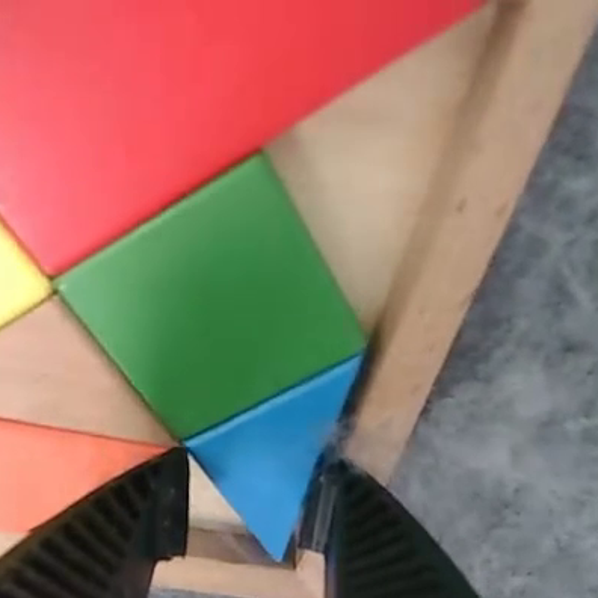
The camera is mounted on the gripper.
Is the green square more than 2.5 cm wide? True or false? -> True.
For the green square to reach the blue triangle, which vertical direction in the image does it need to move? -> Down.
